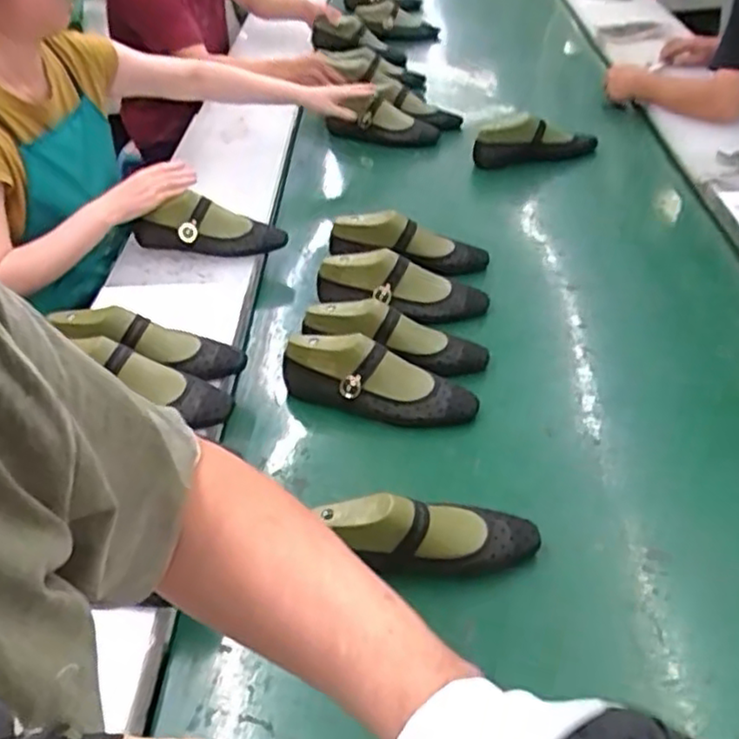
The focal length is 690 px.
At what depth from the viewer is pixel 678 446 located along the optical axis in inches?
35.76

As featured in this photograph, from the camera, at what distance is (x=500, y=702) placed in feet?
1.041

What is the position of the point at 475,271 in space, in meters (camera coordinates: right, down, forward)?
(0.200, -0.185, 1.311)

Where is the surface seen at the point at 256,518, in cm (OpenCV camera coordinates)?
(-6.3, 8.3, 38.7)

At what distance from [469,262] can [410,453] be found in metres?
0.526

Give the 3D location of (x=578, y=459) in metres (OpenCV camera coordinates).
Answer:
(0.277, 0.119, 0.919)

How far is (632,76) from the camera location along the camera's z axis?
1861 mm

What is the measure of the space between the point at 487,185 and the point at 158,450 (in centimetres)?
144.9

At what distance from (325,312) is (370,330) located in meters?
0.097

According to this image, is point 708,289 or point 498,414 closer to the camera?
point 498,414

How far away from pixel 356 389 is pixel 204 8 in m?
1.625

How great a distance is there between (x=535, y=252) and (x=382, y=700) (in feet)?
3.611

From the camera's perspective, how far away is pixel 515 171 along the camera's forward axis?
1633 millimetres

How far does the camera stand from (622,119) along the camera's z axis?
6.392 ft

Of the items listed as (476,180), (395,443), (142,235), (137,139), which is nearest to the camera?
(395,443)

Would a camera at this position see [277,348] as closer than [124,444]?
No

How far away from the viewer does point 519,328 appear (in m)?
1.148

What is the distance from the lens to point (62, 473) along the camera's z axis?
251mm

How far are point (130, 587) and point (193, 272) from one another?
94.6cm

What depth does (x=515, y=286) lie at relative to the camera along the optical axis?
123.2 cm

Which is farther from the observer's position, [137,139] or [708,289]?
[137,139]

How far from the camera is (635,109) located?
6.208ft

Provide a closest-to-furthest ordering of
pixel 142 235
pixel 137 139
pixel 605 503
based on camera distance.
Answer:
pixel 605 503 < pixel 142 235 < pixel 137 139
